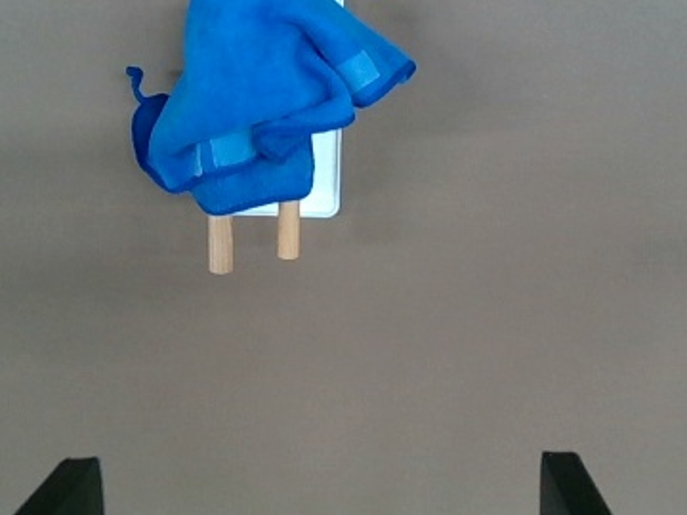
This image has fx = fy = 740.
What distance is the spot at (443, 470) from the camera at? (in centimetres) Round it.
68 cm
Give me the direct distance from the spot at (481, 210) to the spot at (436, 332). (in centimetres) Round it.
11 cm
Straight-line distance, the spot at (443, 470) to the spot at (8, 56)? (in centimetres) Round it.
50 cm
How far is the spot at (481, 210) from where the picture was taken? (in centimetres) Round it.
60 cm
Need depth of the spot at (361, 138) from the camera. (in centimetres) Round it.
58 cm
